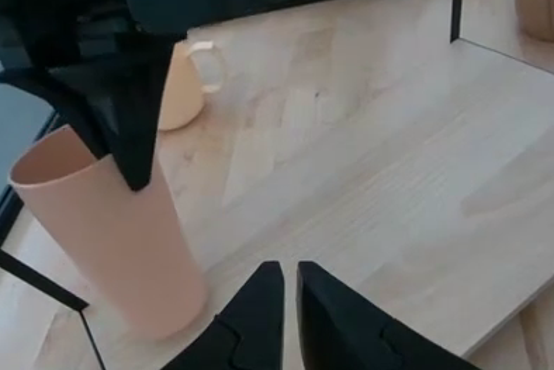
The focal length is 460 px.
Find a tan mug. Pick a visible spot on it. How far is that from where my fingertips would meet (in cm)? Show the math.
Where the fingertips would meet: at (290, 285), depth ≈ 11.0 cm
Tan mug: at (186, 89), depth ≈ 49.3 cm
Ahead = object depth − fingertip depth = 49.3 − 11.0 = 38.3 cm
Right of the fingertips ≈ -7.7 cm
Down from the fingertips ≈ -14.5 cm
Straight-line distance = √(ahead² + right² + down²) = √(38.3² + (-7.7)² + (-14.5)²) = 41.7 cm
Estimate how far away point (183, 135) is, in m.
0.52
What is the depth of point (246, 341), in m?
0.07
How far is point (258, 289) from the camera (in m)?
0.09
